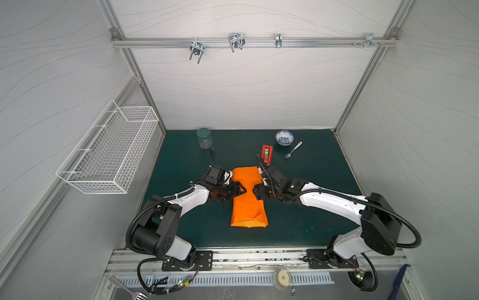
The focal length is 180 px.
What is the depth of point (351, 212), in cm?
46.8
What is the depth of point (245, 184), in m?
0.898
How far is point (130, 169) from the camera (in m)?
0.621
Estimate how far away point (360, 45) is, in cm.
81.3
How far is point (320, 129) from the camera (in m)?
1.261
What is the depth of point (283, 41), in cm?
79.4
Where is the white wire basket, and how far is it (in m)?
(107, 158), 0.700 m
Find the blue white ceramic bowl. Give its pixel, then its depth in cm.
(284, 137), 118.2 cm
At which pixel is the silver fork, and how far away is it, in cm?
(288, 156), 111.5 cm
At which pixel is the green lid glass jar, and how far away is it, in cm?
(204, 136), 107.4 cm
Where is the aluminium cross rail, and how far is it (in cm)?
(359, 41), 81.9 cm
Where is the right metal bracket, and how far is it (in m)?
(370, 40), 0.786 m
